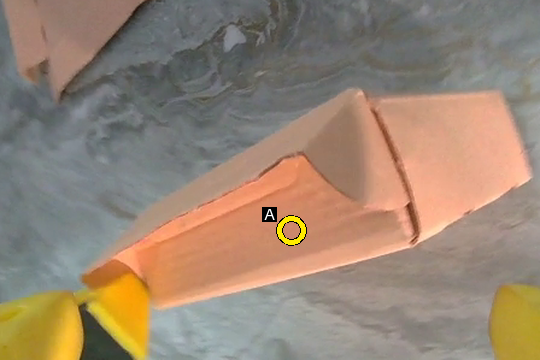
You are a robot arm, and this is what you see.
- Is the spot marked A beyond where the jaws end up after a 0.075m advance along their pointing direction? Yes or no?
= No.
